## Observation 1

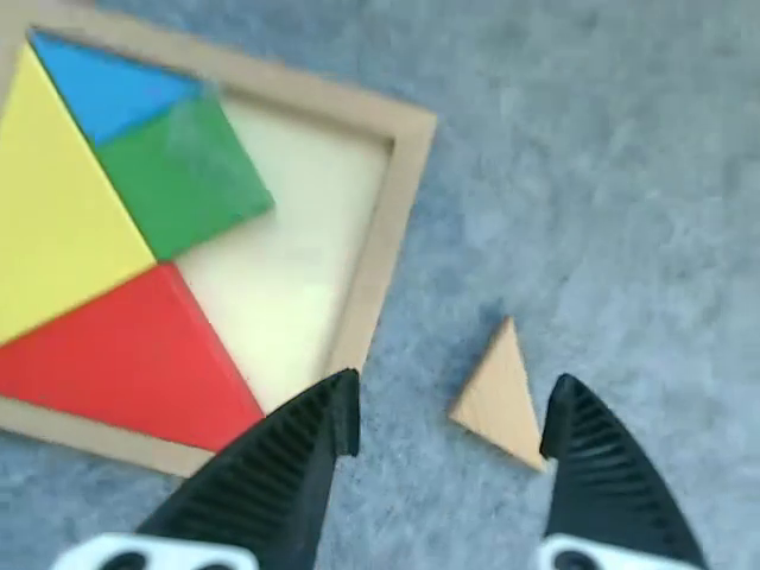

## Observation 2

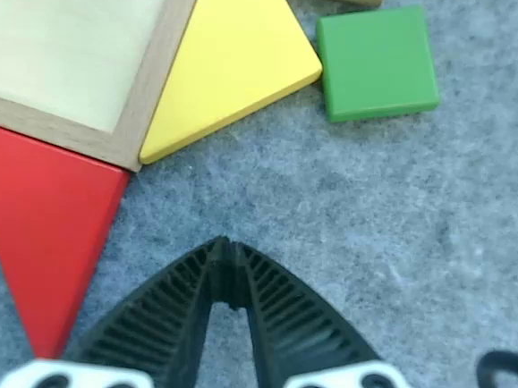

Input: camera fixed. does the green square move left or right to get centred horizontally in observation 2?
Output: Left
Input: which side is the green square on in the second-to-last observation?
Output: Left
